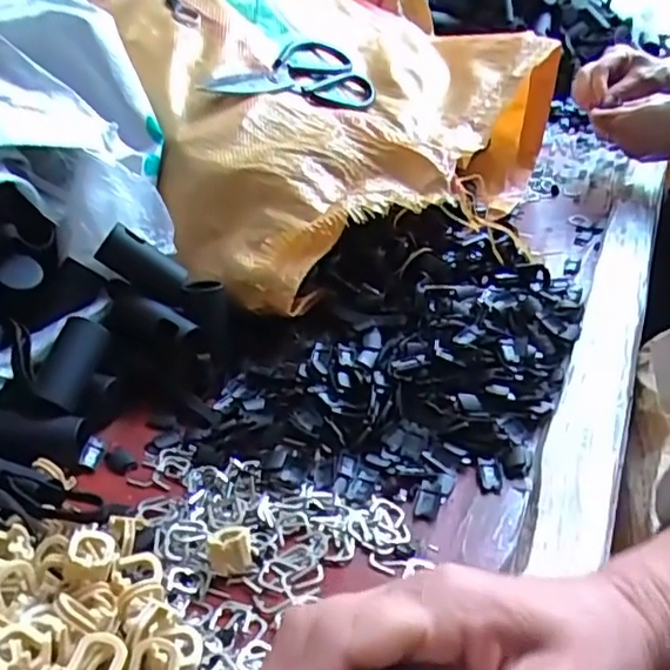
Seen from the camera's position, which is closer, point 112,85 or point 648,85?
point 112,85

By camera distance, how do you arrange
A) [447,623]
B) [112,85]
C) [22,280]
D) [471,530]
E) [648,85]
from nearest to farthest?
1. [447,623]
2. [471,530]
3. [22,280]
4. [112,85]
5. [648,85]

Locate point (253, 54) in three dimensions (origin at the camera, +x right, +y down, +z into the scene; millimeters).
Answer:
(-77, -266, 654)

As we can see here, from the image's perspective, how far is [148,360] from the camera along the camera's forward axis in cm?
47.6

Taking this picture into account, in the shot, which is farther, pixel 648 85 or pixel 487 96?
pixel 648 85

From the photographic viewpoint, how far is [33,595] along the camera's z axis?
0.33m

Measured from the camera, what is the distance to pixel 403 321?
499 mm

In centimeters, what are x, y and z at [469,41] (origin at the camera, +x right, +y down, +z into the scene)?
(15.6, -33.9, 79.8)

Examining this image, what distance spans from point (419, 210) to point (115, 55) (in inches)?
10.16

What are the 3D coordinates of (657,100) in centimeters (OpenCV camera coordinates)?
(34.1, -24.8, 72.9)

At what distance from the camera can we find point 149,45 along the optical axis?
2.075 feet

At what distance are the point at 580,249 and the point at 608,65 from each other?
0.28 meters

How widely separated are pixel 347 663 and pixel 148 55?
584mm

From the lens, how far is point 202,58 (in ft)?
2.06

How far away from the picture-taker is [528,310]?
534mm

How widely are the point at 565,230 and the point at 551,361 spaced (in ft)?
0.84

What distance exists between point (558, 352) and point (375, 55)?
432mm

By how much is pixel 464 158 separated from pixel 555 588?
486mm

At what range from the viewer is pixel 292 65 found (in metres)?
0.67

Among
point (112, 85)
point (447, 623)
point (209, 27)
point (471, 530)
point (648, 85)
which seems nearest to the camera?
point (447, 623)

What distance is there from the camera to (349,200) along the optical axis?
539 millimetres

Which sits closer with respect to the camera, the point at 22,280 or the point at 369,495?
the point at 369,495

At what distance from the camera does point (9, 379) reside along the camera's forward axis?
1.418 feet
